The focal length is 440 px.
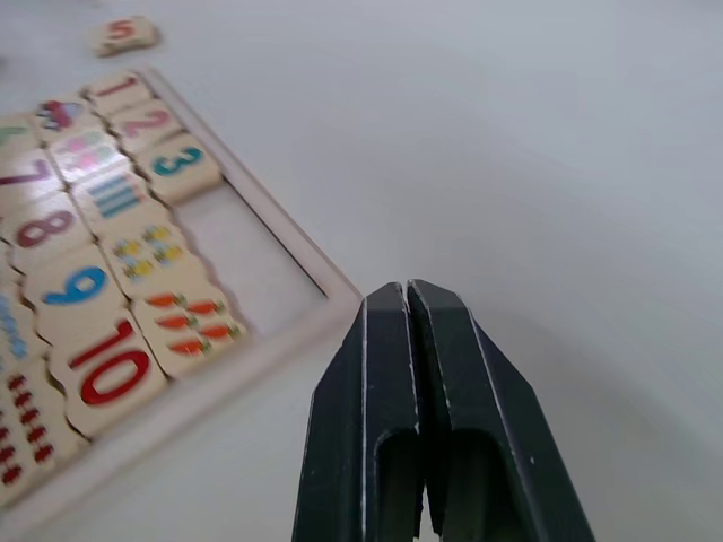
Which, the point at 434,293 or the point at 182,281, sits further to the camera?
the point at 182,281

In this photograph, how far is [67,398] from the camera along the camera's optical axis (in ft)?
0.428

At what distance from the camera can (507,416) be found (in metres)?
0.061

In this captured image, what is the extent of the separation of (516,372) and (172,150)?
0.176 metres

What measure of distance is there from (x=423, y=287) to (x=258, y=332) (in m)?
0.074

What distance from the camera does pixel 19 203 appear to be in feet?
0.587

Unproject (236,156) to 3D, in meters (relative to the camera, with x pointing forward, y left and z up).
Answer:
(0.199, 0.055, 0.050)

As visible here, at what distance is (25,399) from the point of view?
5.15 inches

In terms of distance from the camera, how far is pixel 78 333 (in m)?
0.143

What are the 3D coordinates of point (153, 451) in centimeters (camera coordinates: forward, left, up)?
(12.6, 5.9, -5.3)

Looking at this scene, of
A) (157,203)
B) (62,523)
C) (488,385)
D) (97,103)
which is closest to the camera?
(488,385)

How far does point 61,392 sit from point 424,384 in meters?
0.119

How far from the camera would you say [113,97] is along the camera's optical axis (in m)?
0.218

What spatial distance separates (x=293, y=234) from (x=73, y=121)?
132 millimetres

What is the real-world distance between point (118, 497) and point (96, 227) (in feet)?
0.327

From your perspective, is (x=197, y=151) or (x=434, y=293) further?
(x=197, y=151)

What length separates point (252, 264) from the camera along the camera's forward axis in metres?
0.162

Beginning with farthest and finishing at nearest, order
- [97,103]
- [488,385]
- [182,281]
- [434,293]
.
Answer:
[97,103] → [182,281] → [434,293] → [488,385]

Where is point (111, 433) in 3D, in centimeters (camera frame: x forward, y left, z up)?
(12.6, 7.2, -4.8)

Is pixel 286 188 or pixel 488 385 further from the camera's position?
pixel 286 188

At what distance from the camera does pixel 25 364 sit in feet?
0.451

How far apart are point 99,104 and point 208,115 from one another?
2.11 inches

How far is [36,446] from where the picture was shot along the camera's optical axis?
12.3 cm
